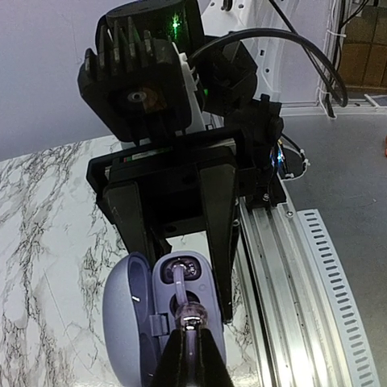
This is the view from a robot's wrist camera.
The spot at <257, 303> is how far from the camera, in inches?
Roughly 12.7in from the viewpoint.
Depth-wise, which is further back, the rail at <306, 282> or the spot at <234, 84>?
The rail at <306, 282> is more distant.
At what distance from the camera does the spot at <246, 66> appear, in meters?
About 0.240m from the camera.
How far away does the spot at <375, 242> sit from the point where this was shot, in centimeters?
36.0cm or so.
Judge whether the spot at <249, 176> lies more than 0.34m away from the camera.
no
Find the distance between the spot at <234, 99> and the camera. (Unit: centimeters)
Roughly 24.1cm.
